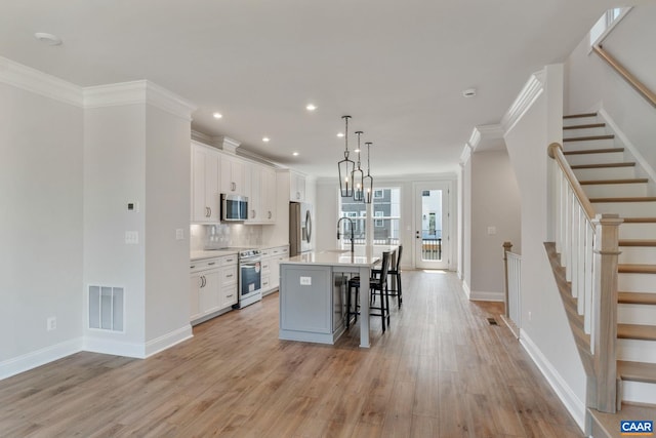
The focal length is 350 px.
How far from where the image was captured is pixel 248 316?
16.2ft

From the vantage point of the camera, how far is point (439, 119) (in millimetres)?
4551

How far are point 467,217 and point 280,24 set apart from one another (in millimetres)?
4947

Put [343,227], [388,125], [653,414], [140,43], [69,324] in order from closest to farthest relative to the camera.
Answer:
1. [653,414]
2. [140,43]
3. [69,324]
4. [388,125]
5. [343,227]

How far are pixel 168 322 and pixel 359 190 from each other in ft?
10.5

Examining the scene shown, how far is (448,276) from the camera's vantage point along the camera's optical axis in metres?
8.31

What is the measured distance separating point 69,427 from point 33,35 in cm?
274

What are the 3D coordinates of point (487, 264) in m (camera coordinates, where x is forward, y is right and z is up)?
(5.76, 2.65, -0.75)

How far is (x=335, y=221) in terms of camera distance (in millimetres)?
10211

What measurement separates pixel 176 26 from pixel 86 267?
2.65 meters

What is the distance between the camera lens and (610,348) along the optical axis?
207 cm

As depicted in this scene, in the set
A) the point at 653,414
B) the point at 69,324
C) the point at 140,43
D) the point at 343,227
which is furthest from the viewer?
the point at 343,227

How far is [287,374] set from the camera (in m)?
3.06

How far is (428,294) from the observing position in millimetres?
6289

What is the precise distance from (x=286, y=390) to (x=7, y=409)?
1973mm

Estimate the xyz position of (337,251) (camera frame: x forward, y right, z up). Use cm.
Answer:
(516, 14, -49)

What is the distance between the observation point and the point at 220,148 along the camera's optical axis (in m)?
5.49

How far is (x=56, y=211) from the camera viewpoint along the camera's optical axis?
3.35 metres

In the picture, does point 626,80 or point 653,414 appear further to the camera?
point 626,80

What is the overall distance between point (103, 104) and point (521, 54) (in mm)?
3939

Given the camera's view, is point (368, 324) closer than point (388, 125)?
Yes

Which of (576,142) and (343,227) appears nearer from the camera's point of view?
(576,142)

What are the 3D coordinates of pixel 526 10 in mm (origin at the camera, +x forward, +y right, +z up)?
(2221, 1270, 1332)
